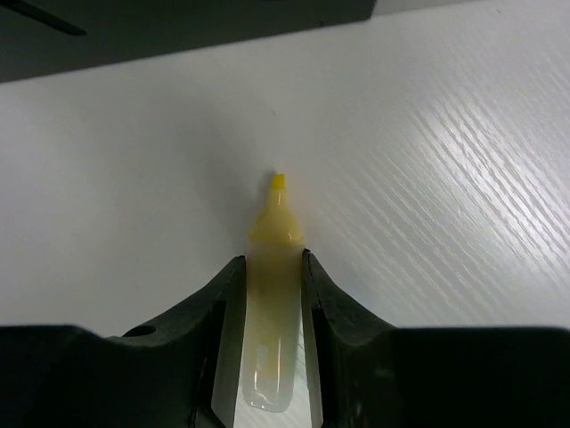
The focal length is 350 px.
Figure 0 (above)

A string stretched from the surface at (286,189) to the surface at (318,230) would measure two centimetres.
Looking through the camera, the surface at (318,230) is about fifteen centimetres away.
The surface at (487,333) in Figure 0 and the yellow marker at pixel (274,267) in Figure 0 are eleven centimetres apart.
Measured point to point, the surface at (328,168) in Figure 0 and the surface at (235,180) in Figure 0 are four centimetres apart.
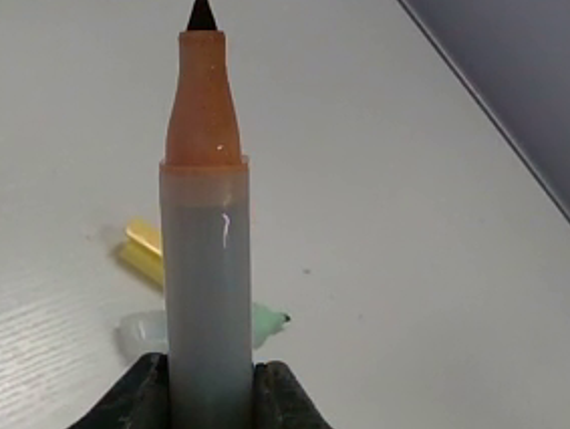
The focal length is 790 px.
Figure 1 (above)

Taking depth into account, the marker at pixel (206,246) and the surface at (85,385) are twenty-seven centimetres apart.
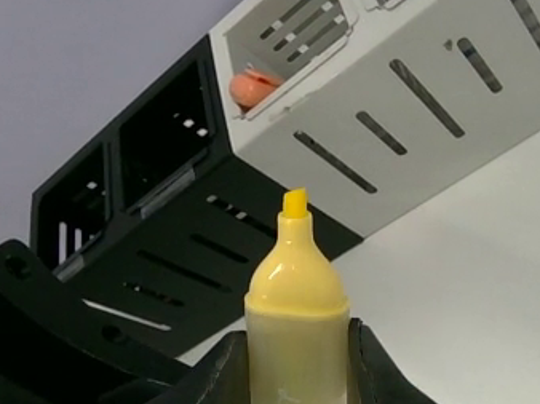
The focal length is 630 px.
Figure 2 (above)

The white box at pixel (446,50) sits thirty-one centimetres from the camera.
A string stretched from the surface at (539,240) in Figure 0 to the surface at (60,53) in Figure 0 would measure nineteen centimetres.
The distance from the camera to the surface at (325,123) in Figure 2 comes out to thirty-three centimetres.
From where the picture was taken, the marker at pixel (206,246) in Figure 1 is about twelve centimetres away.
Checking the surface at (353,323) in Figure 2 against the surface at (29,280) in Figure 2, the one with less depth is the surface at (353,323) in Figure 2.
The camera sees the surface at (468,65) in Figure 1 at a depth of eighty centimetres.
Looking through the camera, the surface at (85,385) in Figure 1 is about thirty-six centimetres away.
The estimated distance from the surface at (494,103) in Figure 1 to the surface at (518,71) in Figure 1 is four centimetres.
